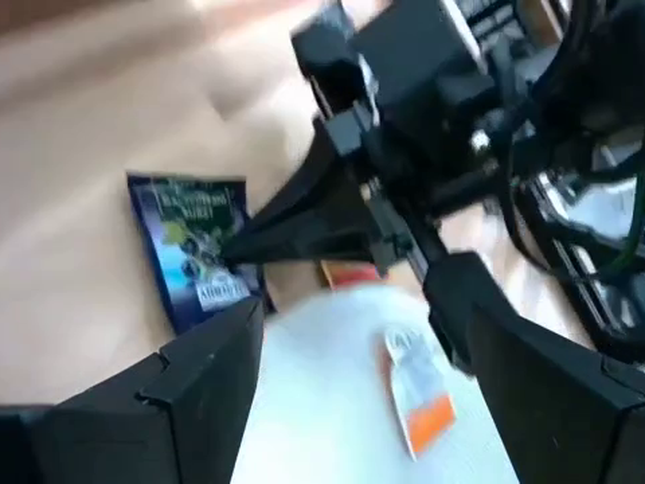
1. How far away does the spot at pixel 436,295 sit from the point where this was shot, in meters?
About 0.178m.
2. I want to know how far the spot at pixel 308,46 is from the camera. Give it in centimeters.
About 24.1cm.
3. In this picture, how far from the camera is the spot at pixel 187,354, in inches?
About 2.9in.
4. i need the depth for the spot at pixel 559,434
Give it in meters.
About 0.070m.
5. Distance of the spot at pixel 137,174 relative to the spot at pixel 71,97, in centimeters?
About 4.1cm.
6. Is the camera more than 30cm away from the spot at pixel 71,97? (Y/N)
N.
